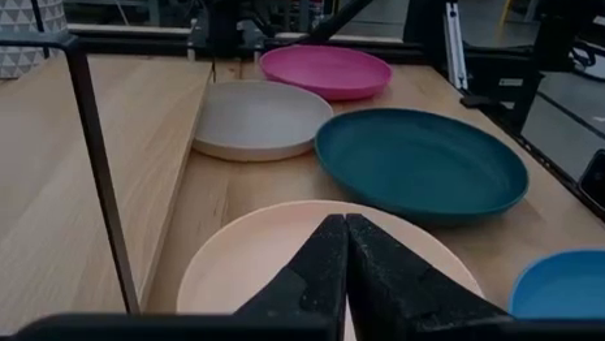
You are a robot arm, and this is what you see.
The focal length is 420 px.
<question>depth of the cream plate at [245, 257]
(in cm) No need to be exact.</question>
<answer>31 centimetres.</answer>
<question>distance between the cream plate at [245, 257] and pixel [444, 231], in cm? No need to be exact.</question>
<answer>17 centimetres.</answer>
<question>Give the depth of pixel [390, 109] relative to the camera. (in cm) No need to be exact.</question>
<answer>49 centimetres.</answer>
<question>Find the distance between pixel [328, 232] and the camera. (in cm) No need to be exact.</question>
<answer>9 centimetres.</answer>
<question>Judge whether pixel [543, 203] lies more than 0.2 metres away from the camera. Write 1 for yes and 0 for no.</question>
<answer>1</answer>
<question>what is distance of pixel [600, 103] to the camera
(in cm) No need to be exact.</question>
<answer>340 centimetres.</answer>
